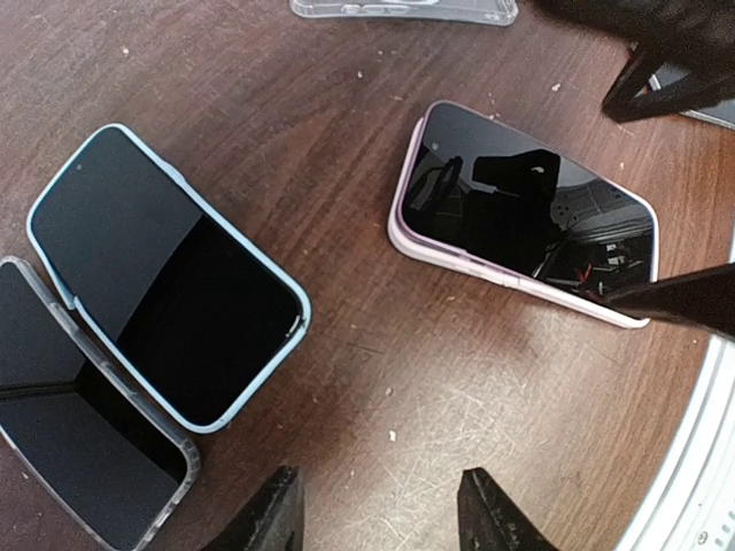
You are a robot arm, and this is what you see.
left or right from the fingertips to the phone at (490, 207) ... right
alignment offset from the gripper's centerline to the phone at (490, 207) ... right 4.8 cm; up 5.1 cm
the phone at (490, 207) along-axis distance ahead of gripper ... 10.3 cm
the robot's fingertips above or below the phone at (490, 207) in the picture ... below
